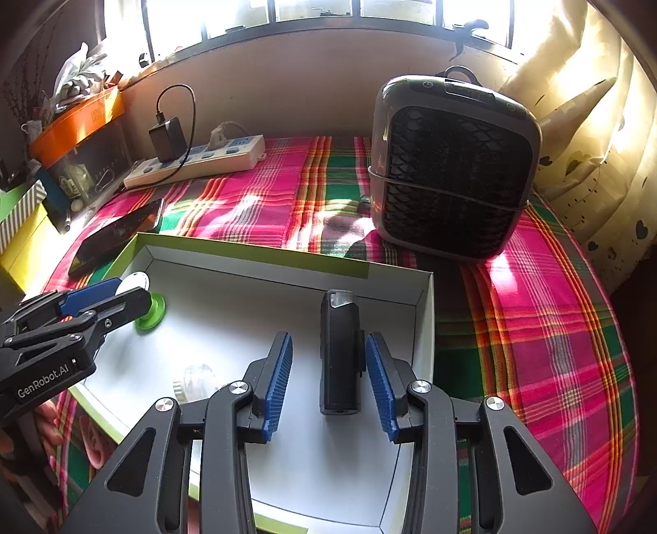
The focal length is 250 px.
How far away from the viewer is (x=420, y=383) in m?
0.080

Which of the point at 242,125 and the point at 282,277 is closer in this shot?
the point at 282,277

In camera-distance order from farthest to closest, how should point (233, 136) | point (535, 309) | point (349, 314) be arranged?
point (233, 136) > point (535, 309) > point (349, 314)

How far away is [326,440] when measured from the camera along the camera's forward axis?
114 mm

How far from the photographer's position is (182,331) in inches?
6.20

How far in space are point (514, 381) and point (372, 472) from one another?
0.356 ft

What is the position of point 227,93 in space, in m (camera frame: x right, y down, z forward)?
(-0.184, -0.337, 0.354)

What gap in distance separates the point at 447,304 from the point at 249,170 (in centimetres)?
28.8

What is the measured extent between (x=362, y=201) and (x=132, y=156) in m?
0.579

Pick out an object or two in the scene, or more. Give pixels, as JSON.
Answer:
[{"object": "small clear cap", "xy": [197, 382]}, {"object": "orange bin", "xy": [78, 123]}]

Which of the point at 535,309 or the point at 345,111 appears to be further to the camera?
the point at 345,111

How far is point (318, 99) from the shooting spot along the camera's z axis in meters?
0.356

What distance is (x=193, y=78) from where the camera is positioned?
0.324 metres

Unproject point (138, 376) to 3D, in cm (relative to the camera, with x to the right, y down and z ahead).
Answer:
(-13.5, 7.2, 13.4)

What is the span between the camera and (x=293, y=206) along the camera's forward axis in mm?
246

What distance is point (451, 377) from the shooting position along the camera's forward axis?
5.20 inches

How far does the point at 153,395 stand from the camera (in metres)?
0.126

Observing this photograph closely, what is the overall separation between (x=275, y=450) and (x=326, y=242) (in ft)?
0.514
